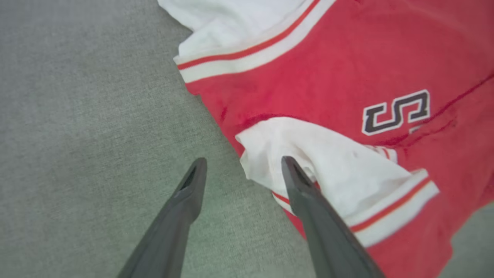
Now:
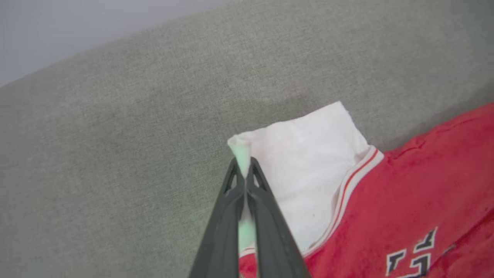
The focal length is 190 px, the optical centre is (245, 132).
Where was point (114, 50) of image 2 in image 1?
out of view
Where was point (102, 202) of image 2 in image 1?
[63, 136]
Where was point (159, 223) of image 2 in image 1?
[133, 164]
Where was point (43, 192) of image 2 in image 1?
out of view
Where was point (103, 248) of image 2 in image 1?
[60, 195]
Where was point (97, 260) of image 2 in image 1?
[52, 210]
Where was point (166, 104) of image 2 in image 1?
[149, 24]
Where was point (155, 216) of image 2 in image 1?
[128, 156]
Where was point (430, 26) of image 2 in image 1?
out of view
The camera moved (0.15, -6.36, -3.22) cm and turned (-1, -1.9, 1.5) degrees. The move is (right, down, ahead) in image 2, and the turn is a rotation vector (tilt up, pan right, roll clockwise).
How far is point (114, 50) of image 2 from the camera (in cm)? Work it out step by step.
Match in image 1: out of view, so can't triangulate
Depth ≈ 19.7 cm
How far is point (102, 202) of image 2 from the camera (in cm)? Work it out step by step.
Match in image 1: (63, 136)
Lens distortion: too large to triangulate
Depth ≈ 18.0 cm
